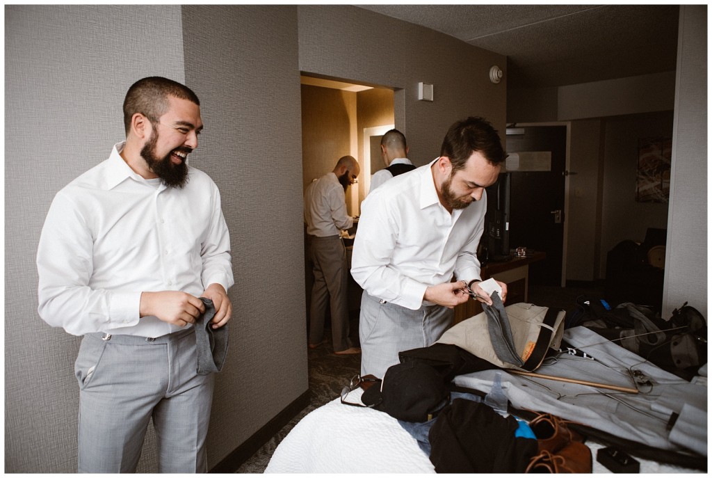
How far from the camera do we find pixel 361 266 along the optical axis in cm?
184

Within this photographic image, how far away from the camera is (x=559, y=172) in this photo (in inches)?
245

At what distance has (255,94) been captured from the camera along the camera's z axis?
2.47m

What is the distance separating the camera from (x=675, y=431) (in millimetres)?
1058

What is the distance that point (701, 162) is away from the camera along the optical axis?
229 cm

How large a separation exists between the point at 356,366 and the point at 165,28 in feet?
8.92

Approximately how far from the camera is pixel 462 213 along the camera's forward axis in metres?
1.94

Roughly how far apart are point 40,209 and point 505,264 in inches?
121

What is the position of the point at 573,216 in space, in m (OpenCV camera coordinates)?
(3.15, -0.32, 6.50)

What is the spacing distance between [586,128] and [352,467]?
6400mm

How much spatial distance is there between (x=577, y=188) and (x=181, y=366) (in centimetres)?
630

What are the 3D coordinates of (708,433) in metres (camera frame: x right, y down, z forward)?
(0.76, 0.42, 0.97)

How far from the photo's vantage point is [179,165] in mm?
1450

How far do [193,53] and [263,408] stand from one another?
75.7 inches

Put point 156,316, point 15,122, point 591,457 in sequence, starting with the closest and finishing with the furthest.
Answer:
point 591,457 → point 156,316 → point 15,122

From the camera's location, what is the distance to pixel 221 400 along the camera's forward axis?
7.53ft

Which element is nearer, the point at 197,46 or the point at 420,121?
the point at 197,46

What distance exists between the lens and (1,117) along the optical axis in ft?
4.83

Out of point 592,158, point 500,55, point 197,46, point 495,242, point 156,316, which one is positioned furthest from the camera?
point 592,158

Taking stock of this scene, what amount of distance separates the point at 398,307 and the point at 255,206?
3.48 feet

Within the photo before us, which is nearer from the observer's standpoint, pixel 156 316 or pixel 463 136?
pixel 156 316

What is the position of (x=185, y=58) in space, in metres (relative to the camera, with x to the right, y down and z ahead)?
(-0.76, -0.80, 2.00)

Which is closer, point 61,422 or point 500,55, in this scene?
point 61,422
